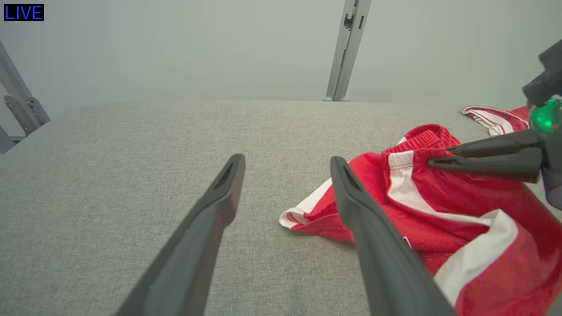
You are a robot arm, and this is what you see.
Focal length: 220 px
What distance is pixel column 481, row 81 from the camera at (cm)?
77.0
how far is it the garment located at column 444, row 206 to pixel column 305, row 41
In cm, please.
57.9
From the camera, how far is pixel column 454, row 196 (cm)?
18.9
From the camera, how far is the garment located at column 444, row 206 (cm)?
19.6
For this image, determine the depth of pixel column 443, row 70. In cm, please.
72.7
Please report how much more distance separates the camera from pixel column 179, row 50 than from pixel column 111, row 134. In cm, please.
31.0
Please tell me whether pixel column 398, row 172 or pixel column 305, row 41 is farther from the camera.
pixel column 305, row 41
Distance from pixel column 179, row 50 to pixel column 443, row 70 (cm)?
86.6
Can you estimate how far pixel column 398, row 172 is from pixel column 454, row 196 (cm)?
5.2
